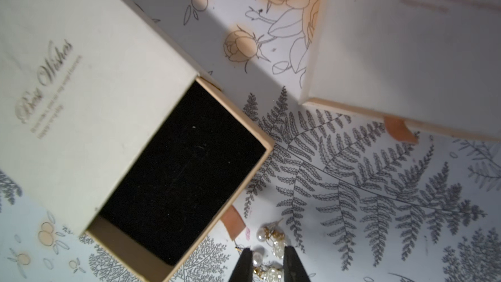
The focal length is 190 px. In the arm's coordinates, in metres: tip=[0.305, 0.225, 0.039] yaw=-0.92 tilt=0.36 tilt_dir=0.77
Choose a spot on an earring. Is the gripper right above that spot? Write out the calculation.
Earring: at (266, 233)
Where the gripper would land: (269, 230)
Error right in the picture ~ -0.003 m
Error up in the picture ~ -0.002 m
Picture right, in the arm's axes = (cos(yaw), sin(yaw)) = (cos(-0.92), sin(-0.92)) = (0.606, -0.796)
Picture up, in the arm's axes = (-sin(yaw), cos(yaw)) = (0.796, 0.606)
Move = error right * picture right + error up * picture up = -0.003 * (0.606, -0.796) + (-0.002) * (0.796, 0.606) = (-0.003, 0.001) m
New position = tip + move = (0.305, 0.225) + (-0.003, 0.001) = (0.302, 0.226) m
Length of the move = sqrt((-0.003)**2 + 0.001**2) = 0.003 m
Lined up (within 0.02 m)? 0.003 < 0.02, so yes
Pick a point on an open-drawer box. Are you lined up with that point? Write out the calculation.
Open-drawer box: at (123, 142)
Where the gripper would land: (269, 230)
Error right in the picture ~ -0.063 m
Error up in the picture ~ 0.054 m
Picture right, in the arm's axes = (cos(yaw), sin(yaw)) = (cos(-0.92), sin(-0.92)) = (0.606, -0.796)
Picture up, in the arm's axes = (-sin(yaw), cos(yaw)) = (0.796, 0.606)
Move = error right * picture right + error up * picture up = -0.063 * (0.606, -0.796) + 0.054 * (0.796, 0.606) = (0.005, 0.083) m
New position = tip + move = (0.305, 0.225) + (0.005, 0.083) = (0.310, 0.308) m
Length of the move = sqrt(0.005**2 + 0.083**2) = 0.083 m
Lined up (within 0.02 m)? 0.083 >= 0.02, so no
